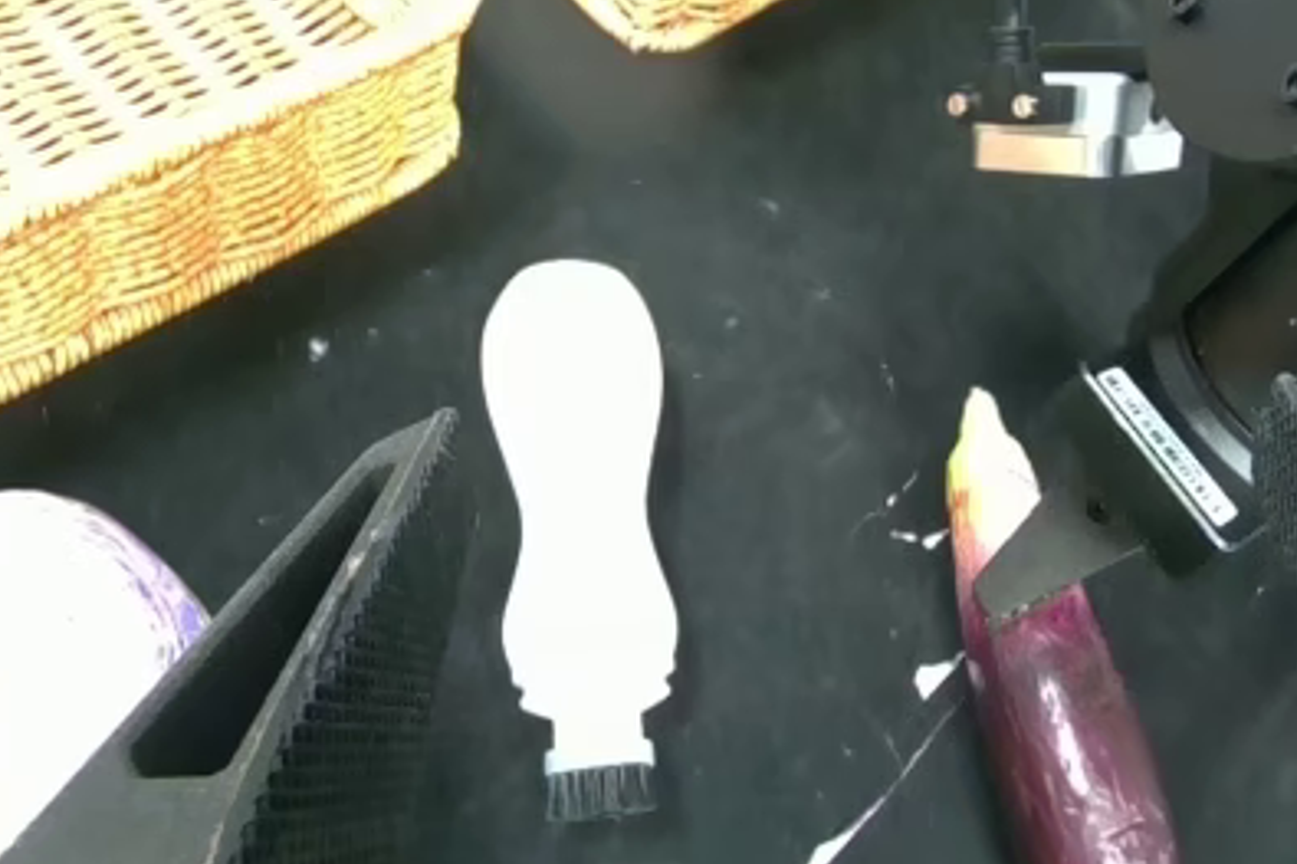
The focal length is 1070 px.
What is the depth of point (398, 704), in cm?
10.0
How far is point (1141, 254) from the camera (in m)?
0.413
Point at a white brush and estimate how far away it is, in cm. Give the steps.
Location: (576, 379)
Opposite edges: (566, 260), (596, 815)
Span in pixels = sqrt((596 - 566)^2 + (815 - 260)^2) = 556 px
Actual span ≈ 14.9 cm
Distance = focal length * actual span / span in pixels = 1070 * 14.9 / 556 = 28.7 cm
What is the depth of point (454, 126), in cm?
32.3
